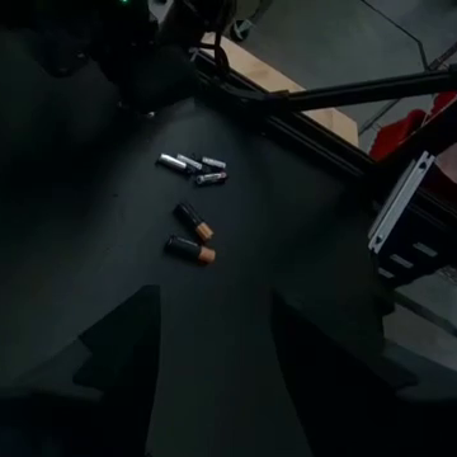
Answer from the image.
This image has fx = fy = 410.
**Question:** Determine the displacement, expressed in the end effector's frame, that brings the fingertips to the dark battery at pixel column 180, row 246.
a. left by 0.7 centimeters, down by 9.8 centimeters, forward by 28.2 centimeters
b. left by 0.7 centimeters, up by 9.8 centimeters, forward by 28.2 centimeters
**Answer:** a

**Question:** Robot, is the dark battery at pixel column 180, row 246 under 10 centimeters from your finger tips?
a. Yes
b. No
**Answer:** b

